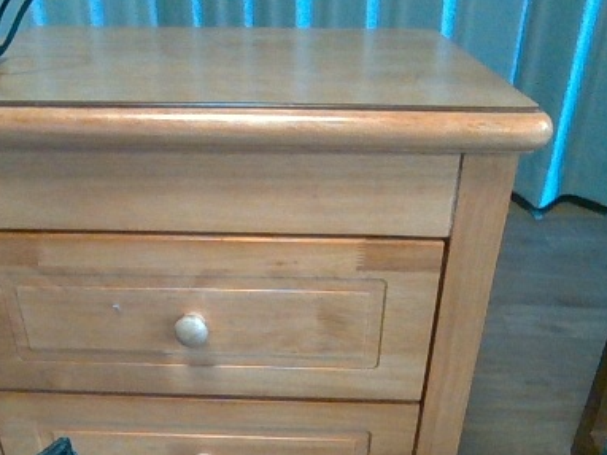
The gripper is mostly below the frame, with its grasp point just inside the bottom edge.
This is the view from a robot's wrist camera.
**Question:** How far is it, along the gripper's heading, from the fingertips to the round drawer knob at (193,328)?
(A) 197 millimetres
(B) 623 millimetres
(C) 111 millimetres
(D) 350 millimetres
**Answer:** (D)

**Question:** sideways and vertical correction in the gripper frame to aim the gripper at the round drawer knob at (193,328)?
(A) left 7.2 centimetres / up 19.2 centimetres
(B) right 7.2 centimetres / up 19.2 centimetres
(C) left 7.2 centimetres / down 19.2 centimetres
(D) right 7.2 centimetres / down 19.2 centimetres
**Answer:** (C)

